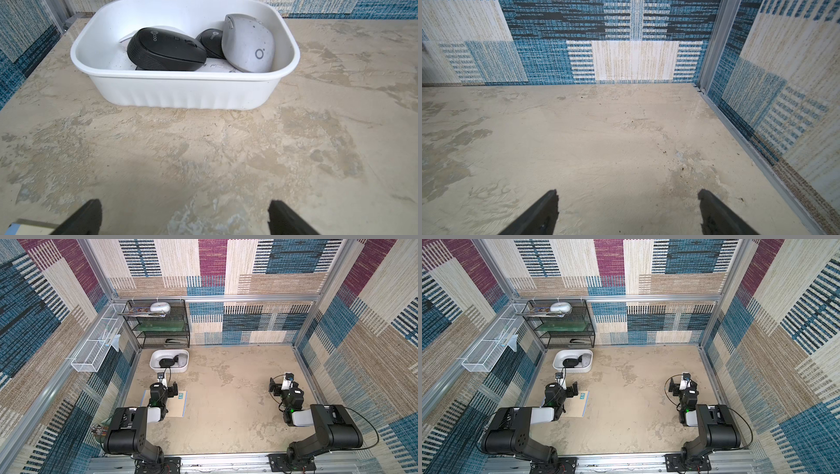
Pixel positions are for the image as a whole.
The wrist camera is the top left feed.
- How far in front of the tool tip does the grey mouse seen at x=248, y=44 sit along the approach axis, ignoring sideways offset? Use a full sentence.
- To be level with the grey mouse seen at x=248, y=44, the gripper must still advance 14.5 centimeters.
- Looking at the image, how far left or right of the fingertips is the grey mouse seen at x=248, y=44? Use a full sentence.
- To be in line with the grey mouse seen at x=248, y=44, the fingertips should slide 7.0 centimeters to the right.
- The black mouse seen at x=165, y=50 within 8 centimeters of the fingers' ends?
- no
